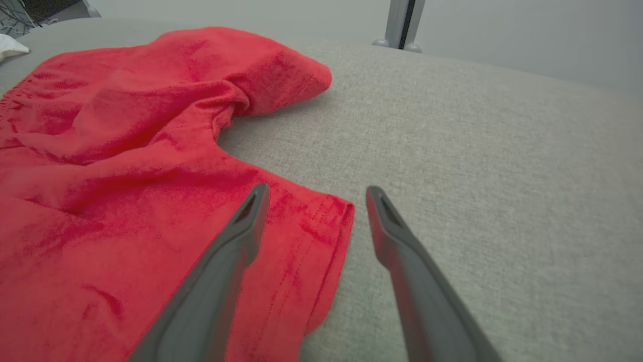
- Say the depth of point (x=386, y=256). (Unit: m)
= 0.081
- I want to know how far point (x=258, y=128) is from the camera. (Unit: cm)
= 18.7
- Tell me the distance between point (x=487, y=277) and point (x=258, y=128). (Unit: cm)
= 17.2
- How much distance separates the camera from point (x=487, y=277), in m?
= 0.123
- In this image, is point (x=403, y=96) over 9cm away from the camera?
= Yes
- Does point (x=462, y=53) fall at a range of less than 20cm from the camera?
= No
